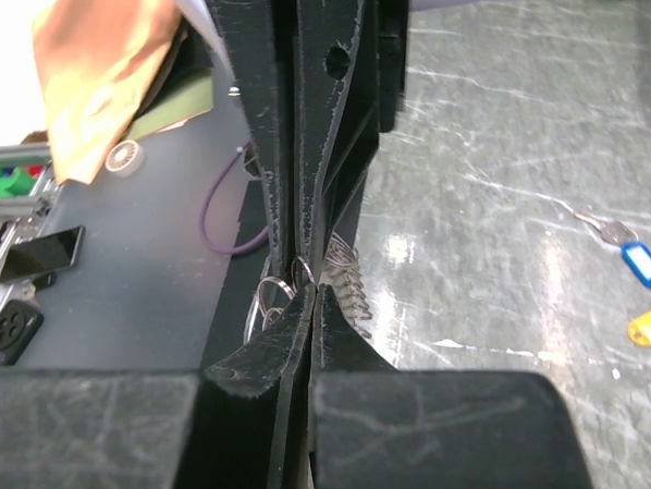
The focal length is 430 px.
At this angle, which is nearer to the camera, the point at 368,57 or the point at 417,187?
the point at 368,57

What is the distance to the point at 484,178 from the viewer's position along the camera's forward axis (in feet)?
1.580

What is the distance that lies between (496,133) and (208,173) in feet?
1.306

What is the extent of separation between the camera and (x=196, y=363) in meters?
0.493

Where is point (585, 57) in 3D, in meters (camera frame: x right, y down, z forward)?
(0.316, -0.228, 0.509)

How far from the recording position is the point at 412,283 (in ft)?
1.490

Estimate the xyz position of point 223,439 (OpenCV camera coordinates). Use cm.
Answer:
(-1.0, 1.9, 4.1)

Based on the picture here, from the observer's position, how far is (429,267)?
45.6 centimetres

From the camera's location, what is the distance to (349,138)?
160 mm

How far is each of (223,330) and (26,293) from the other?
14.40 inches

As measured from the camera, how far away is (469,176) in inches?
19.24

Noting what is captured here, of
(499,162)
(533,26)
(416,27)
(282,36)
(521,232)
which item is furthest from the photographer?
(416,27)

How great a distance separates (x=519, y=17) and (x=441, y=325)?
1.454 ft

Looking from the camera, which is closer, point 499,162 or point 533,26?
point 499,162

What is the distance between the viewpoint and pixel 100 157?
70.2 cm

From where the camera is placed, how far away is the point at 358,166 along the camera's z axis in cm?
18.3

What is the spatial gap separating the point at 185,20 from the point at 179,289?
1.740 feet
